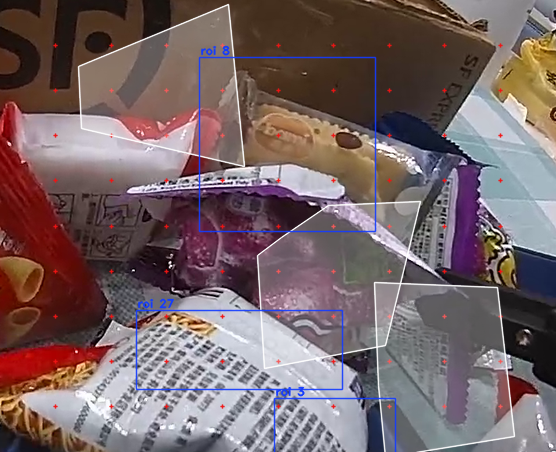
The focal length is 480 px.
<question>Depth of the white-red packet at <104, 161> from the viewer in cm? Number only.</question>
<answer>14.4</answer>
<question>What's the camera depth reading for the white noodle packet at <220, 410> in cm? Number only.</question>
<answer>8.6</answer>
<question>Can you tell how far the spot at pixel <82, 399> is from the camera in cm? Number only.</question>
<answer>8.1</answer>
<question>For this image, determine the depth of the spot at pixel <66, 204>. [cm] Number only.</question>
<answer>14.7</answer>
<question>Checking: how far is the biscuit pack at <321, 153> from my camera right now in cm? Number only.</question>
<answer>17.2</answer>
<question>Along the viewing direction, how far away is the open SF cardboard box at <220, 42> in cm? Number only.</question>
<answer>16.0</answer>
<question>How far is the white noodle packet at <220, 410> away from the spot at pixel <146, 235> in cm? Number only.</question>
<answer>9.9</answer>
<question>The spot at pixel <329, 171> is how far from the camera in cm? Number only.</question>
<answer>17.3</answer>
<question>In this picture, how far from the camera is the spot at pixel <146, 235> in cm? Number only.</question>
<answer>17.2</answer>
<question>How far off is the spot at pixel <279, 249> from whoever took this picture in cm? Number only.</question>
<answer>14.5</answer>
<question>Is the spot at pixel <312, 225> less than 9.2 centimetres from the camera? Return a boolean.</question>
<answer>false</answer>
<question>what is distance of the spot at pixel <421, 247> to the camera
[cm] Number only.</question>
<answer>18.8</answer>
